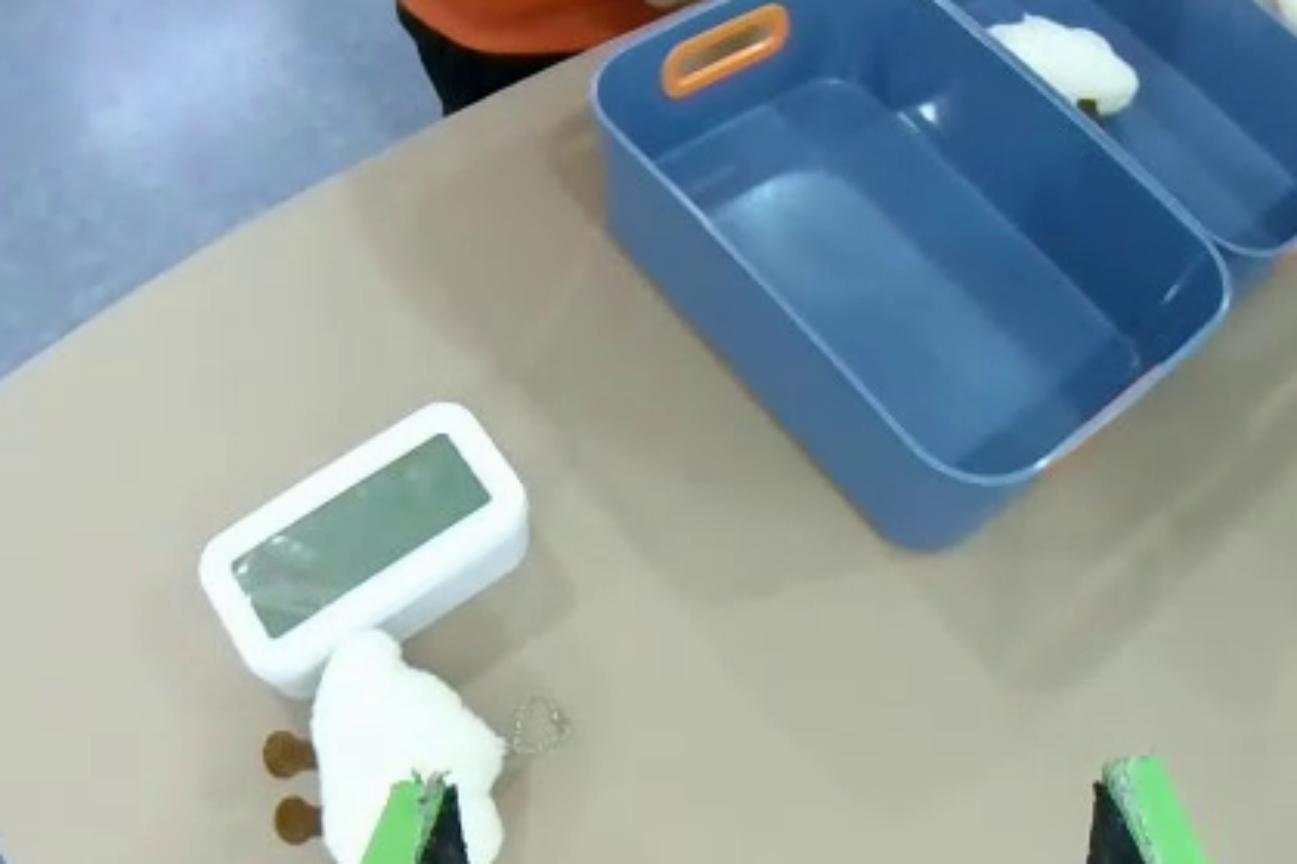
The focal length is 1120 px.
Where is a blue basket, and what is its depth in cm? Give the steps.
Location: (889, 227)
Endpoints: (702, 10), (1086, 434)
Apparent span = sqrt((1086 - 702)**2 + (434 - 10)**2) = 572 px
True span ~ 29.0 cm
Distance from the camera = focal length * true span / apparent span = 1120 * 29.0 / 572 = 56.8 cm
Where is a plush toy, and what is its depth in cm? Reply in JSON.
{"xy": [388, 723], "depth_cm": 40.5}
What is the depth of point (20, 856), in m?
0.402
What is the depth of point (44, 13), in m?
1.731
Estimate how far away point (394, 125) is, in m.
1.709
